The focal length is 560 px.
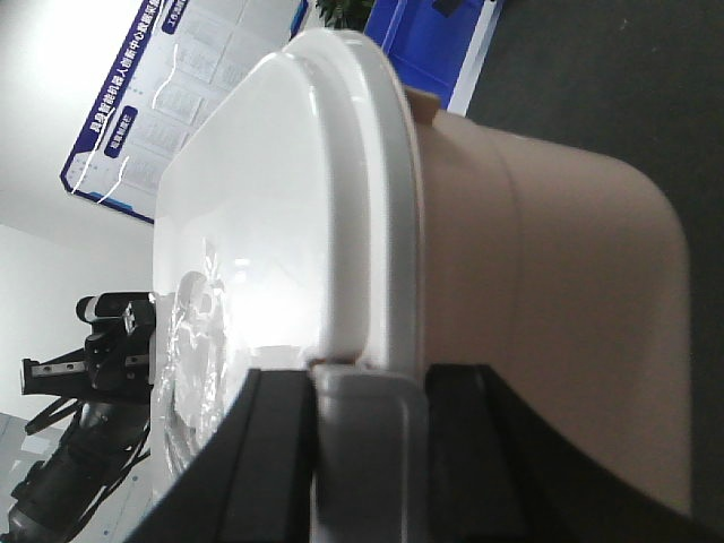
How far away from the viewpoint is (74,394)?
1.343 ft

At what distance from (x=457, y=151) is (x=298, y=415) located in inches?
2.75

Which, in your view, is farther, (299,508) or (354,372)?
(354,372)

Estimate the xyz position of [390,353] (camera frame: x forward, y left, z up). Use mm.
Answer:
(100, -5, -18)

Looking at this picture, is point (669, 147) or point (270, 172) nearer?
point (270, 172)

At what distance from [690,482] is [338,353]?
0.846 feet

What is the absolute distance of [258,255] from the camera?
148 mm

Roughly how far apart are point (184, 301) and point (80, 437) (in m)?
0.334

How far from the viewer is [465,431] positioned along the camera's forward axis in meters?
0.083

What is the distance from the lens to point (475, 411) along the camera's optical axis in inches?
3.44

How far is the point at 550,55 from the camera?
68.0cm

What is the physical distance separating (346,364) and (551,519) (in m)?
0.047

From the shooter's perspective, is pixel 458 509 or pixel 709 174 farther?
pixel 709 174

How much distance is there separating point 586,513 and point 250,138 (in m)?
0.127

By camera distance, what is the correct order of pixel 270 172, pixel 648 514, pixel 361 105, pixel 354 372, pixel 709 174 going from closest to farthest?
1. pixel 648 514
2. pixel 354 372
3. pixel 361 105
4. pixel 270 172
5. pixel 709 174

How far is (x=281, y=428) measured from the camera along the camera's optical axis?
85 mm

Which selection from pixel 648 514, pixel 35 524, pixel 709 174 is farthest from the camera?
pixel 35 524

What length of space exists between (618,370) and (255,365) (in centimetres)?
8.8

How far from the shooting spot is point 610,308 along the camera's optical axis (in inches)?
5.23

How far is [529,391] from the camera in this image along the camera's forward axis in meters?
0.127

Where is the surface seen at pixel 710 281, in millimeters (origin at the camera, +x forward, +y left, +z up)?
(333, -207, -17)

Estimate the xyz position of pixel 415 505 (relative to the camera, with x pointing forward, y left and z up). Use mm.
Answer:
(97, -10, -44)

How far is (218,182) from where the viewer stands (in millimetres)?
185
